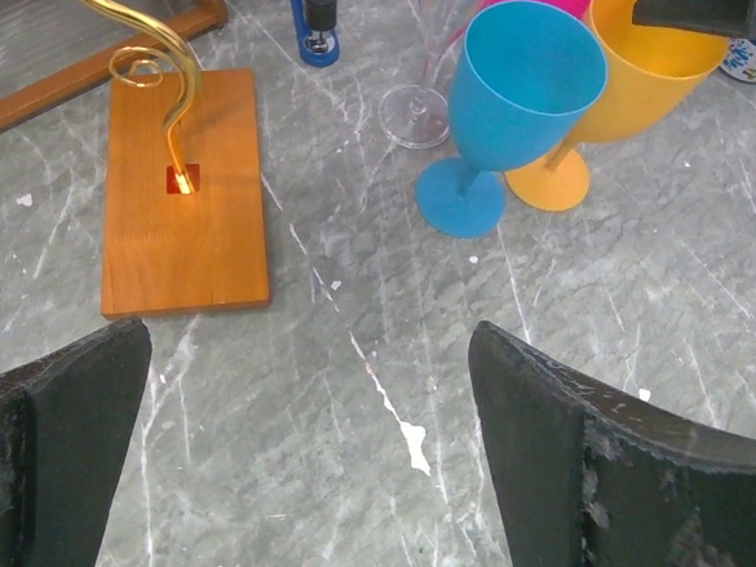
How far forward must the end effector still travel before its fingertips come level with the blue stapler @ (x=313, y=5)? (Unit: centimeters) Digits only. 37.2
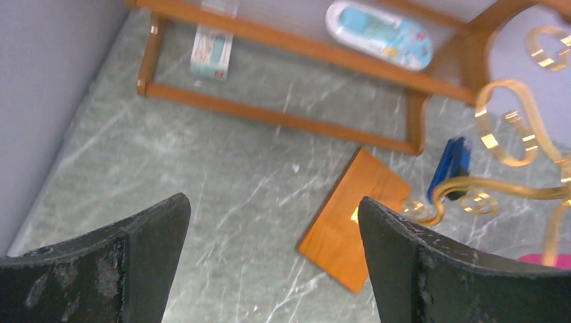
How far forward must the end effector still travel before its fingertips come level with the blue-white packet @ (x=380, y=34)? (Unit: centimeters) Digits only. 30.7
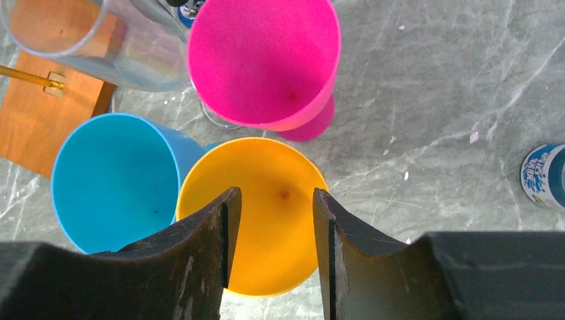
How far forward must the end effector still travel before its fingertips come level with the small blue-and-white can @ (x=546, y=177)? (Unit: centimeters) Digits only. 6.3
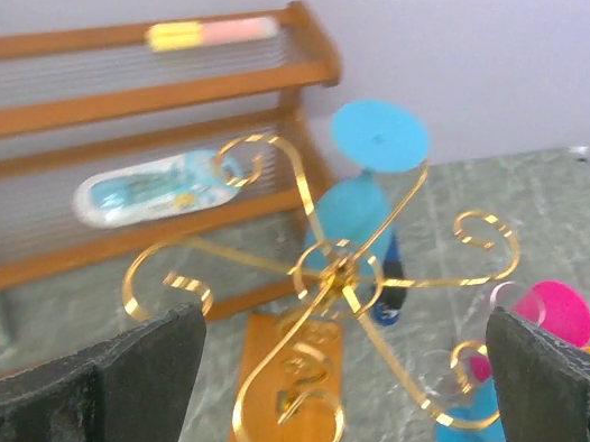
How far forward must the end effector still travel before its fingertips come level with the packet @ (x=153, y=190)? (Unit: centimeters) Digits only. 28.4
